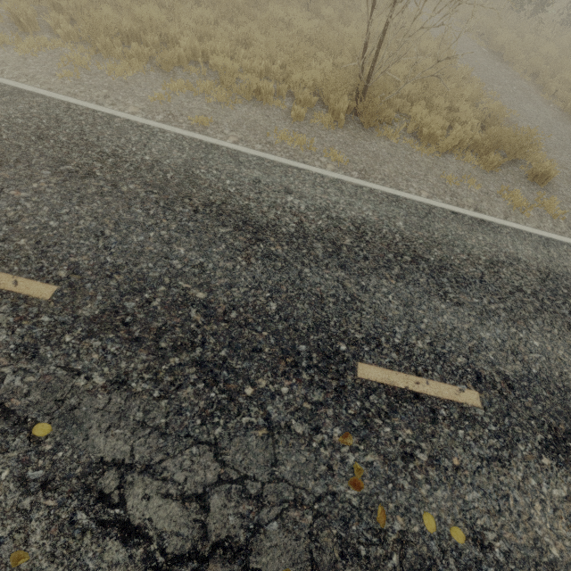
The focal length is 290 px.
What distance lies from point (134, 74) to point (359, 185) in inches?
216

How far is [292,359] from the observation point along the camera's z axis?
3209 mm

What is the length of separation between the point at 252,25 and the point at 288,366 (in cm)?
962

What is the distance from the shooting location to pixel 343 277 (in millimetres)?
3975

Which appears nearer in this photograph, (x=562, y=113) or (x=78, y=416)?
(x=78, y=416)

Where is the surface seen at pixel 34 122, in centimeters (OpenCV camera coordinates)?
(-401, -260, 456)

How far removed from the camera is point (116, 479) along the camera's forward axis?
7.93 ft

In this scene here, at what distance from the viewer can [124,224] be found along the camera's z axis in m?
3.78

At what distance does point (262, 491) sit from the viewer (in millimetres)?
2551

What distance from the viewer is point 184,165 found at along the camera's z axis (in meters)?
4.66

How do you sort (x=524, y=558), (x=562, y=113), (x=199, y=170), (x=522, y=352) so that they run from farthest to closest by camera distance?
(x=562, y=113), (x=199, y=170), (x=522, y=352), (x=524, y=558)

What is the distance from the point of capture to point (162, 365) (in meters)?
2.94

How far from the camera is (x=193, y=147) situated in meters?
4.99

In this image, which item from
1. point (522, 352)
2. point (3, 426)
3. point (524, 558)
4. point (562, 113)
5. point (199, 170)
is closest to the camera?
point (3, 426)

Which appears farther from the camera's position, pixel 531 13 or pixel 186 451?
pixel 531 13

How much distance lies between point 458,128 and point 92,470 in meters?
9.17

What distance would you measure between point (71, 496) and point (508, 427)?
4379 millimetres

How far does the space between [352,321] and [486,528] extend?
2314 millimetres

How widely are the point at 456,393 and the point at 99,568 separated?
3.72 metres

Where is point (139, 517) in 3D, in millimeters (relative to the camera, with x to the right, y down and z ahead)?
(-1188, 1892, 2324)

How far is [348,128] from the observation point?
6648 millimetres

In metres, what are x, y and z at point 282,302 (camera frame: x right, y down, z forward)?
(-0.04, 0.22, 3.58)

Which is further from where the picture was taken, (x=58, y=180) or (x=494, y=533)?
(x=58, y=180)
